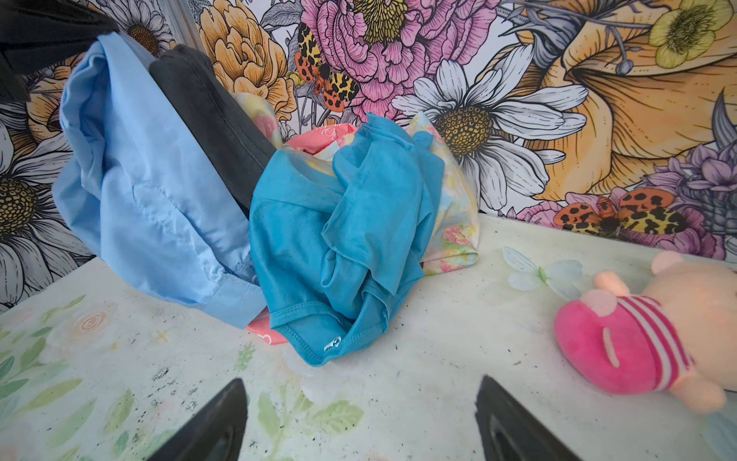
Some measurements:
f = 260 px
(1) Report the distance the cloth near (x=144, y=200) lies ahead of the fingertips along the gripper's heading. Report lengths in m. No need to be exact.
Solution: About 0.19 m.
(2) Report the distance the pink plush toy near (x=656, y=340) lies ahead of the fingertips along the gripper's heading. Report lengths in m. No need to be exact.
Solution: About 0.10 m.
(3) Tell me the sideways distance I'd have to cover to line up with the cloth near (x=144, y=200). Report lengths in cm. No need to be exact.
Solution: That's 22 cm to the left.
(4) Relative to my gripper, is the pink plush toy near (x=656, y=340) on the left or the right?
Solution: Right!
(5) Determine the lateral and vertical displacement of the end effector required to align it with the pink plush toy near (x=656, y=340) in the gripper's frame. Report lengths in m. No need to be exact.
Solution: Move the gripper 0.26 m to the right and 0.09 m down.
